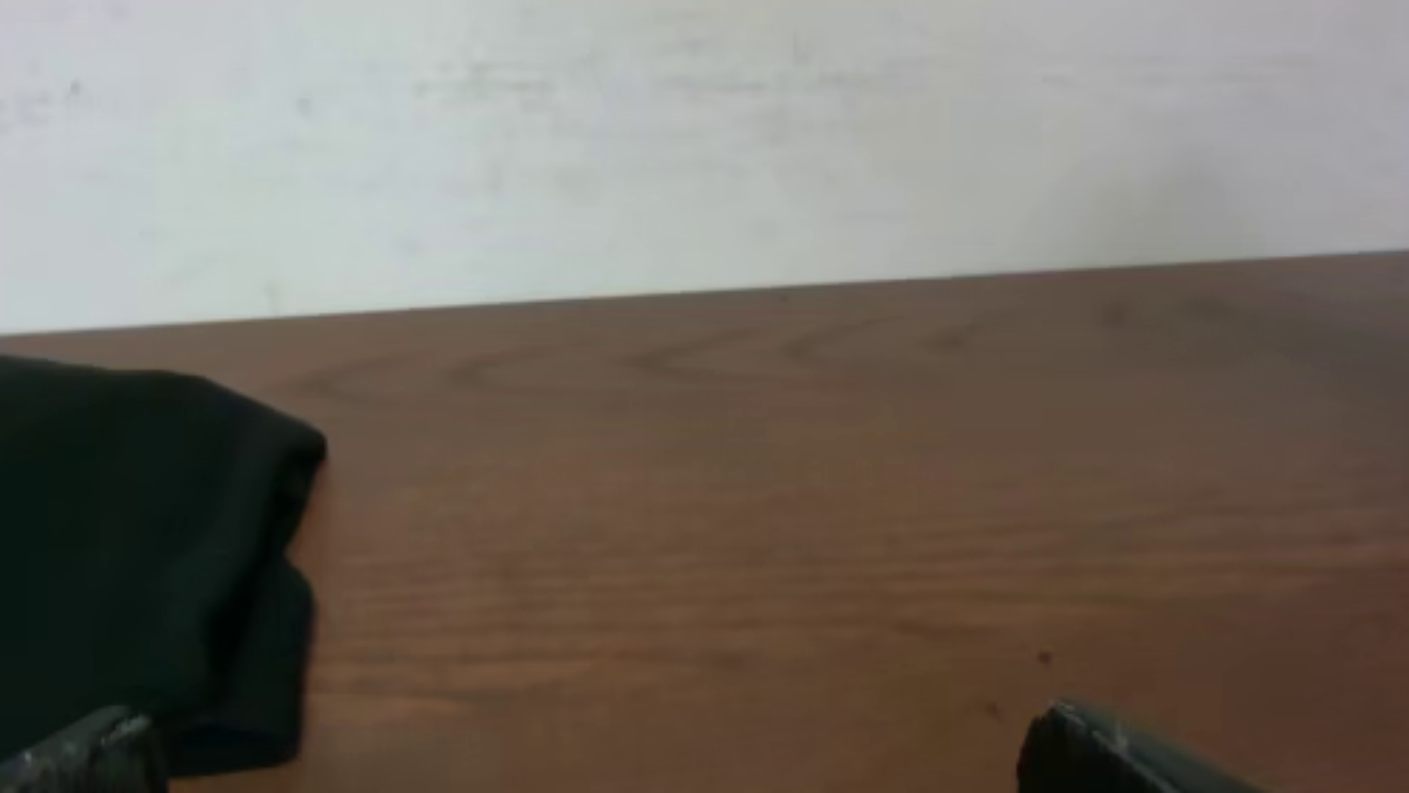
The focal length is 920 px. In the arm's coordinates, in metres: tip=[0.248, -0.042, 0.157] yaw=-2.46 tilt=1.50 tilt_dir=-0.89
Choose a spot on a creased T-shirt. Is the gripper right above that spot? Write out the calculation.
Creased T-shirt: pixel (29, 577)
Where the gripper would land: below the image
Offset right in the image ≈ -0.197 m
Offset up in the image ≈ 0.188 m
Image right, in the arm's axes = (cos(yaw), sin(yaw)) = (cos(-2.46), sin(-2.46)) = (-0.777, -0.630)
Image up, in the arm's axes = (-sin(yaw), cos(yaw)) = (0.630, -0.777)
Move = offset right · image right + offset up · image up = -0.197 · (-0.777, -0.630) + 0.188 · (0.630, -0.777) = (0.272, -0.022) m
Goal = tip + move = (0.248, -0.042) + (0.272, -0.022) = (0.520, -0.064) m
Distance to move = √(0.272² + (-0.022)²) = 0.273 m
Lined up (within 0.02 m)? 0.273 ≥ 0.02, so no
